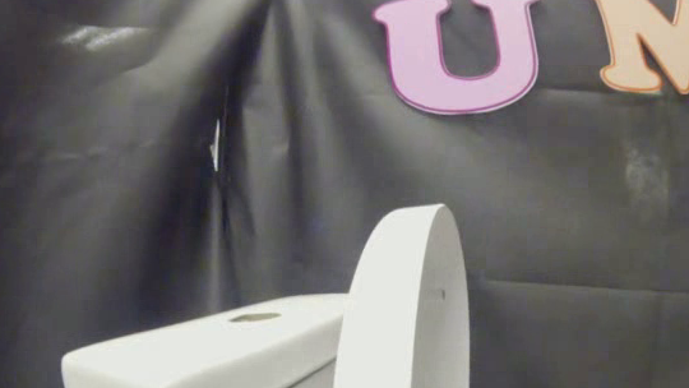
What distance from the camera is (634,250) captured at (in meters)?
0.570

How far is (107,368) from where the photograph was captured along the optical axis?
0.582 ft

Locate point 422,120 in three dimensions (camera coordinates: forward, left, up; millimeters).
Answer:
(778, -142, 164)

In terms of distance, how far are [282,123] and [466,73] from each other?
361 mm

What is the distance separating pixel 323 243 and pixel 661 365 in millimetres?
662

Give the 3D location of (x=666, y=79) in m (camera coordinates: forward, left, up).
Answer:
(0.584, -0.564, 0.295)

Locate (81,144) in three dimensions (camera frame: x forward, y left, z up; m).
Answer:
(0.523, 0.380, 0.109)

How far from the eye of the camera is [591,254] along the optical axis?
600 mm

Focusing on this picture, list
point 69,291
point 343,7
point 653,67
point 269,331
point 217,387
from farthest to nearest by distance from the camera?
point 343,7
point 653,67
point 69,291
point 269,331
point 217,387

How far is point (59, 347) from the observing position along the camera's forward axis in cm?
41.7

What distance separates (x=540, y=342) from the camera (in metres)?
0.600

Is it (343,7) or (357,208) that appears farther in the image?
(343,7)

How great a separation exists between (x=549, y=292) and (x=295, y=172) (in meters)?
0.512

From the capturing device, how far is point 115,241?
513 mm

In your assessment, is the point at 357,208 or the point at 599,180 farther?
the point at 357,208

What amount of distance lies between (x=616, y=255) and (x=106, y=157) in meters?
0.810

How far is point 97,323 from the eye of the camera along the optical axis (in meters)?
0.463

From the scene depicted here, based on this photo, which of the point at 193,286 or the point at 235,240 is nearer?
the point at 193,286

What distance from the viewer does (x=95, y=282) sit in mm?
477

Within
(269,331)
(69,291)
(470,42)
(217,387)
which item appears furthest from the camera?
(470,42)

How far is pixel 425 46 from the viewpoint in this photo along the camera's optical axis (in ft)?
2.643

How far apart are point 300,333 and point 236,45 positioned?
2.357ft

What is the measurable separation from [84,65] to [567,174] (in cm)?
82.2
